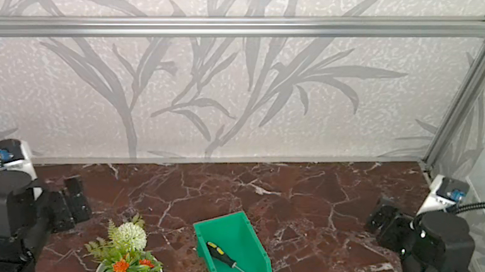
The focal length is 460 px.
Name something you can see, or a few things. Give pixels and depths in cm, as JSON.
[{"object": "green plastic bin", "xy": [232, 253], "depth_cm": 105.3}, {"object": "black handled screwdriver", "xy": [218, 252], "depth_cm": 102.9}]
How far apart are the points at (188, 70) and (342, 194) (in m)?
0.491
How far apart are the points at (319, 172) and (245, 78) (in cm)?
32.3
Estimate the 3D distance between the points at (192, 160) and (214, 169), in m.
0.074
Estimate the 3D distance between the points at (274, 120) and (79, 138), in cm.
50.9
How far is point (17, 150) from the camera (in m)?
0.628
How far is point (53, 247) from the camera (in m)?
1.068
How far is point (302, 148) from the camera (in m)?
1.266
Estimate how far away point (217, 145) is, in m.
1.249
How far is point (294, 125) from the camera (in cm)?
120.7
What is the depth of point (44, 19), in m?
0.960
